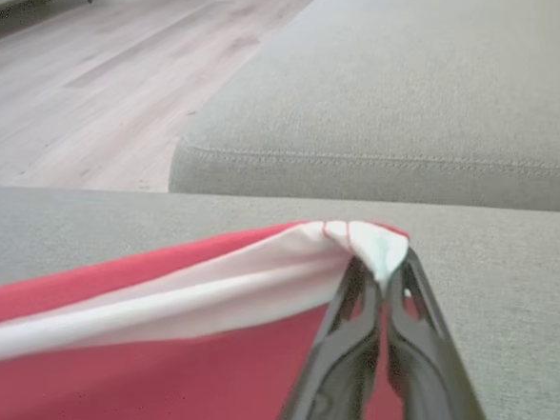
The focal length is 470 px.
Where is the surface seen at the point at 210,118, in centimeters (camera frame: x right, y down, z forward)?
(-7.4, -10.1, 54.9)

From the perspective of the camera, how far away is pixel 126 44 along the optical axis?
213.5 cm

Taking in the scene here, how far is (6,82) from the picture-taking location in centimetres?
191.8

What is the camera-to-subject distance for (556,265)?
245mm

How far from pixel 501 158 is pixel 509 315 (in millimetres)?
238

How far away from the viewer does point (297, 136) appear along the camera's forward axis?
488mm

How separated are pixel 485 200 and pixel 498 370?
0.839 ft

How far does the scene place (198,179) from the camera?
52.1cm

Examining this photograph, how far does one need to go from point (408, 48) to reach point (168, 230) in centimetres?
41.6

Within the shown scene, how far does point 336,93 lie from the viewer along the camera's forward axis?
0.522m

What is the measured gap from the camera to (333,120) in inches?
19.20

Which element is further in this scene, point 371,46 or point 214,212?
point 371,46

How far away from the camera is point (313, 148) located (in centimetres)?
47.6

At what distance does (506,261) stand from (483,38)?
45.4cm

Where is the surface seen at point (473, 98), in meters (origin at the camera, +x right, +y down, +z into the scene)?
(0.201, -0.118, 0.466)

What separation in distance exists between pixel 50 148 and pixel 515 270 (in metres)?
1.385

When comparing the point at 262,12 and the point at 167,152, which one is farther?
the point at 262,12

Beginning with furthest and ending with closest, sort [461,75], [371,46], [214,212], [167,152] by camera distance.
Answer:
1. [167,152]
2. [371,46]
3. [461,75]
4. [214,212]

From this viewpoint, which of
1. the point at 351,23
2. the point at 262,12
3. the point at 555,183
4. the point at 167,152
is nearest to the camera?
the point at 555,183

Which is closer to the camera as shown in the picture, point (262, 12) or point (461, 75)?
point (461, 75)

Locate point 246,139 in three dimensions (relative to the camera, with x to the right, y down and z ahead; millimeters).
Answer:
(-33, -73, 507)

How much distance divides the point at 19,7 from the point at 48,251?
126.41 inches

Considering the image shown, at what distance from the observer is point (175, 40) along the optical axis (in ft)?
6.909
